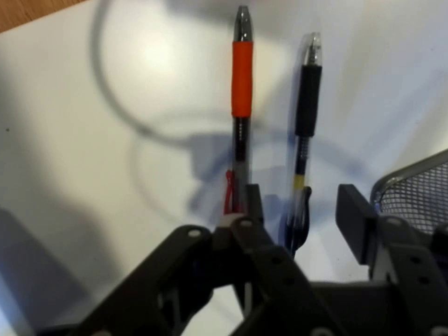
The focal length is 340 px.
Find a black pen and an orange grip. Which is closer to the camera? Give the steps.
Black pen: at (297, 220), depth ≈ 21.7 cm
Orange grip: at (241, 87), depth ≈ 17.6 cm
Depths: 17.6 < 21.7
Answer: orange grip
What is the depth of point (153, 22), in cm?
17.3
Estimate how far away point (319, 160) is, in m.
0.208
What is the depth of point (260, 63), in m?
0.184
